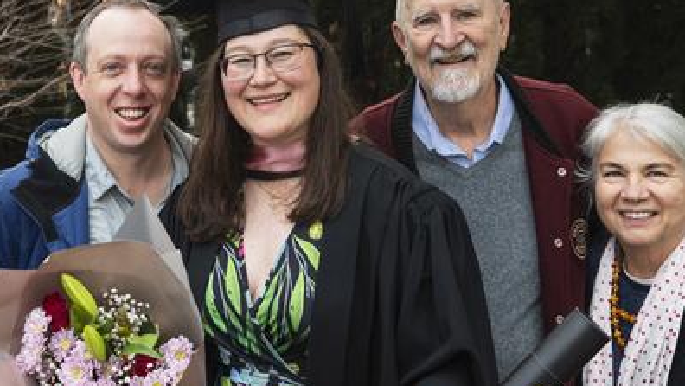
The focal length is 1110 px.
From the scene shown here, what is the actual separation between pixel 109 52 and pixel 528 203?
3.91 feet

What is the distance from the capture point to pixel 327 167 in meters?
2.63

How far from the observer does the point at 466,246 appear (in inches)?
103

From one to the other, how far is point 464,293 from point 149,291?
0.74 metres

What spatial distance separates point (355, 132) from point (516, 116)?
0.54 metres

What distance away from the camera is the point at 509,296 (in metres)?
2.95

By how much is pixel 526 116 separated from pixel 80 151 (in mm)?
1241

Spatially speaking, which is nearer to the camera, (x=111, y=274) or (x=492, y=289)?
(x=111, y=274)

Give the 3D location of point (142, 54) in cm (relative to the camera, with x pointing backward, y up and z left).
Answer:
(-290, 37, 53)

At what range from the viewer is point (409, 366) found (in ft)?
8.38

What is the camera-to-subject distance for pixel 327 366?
2477 mm

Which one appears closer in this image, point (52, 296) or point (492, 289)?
point (52, 296)

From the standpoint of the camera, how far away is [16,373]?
2211 mm

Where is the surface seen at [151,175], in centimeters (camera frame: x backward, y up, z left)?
(-302, 5, 53)

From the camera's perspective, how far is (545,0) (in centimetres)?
937

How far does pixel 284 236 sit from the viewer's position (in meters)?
2.63

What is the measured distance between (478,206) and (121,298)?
3.72 feet

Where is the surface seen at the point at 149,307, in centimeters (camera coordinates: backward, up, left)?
(-228, -24, 40)

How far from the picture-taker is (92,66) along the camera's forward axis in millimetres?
2917

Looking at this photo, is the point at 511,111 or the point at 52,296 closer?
the point at 52,296

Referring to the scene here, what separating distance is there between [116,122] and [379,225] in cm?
78
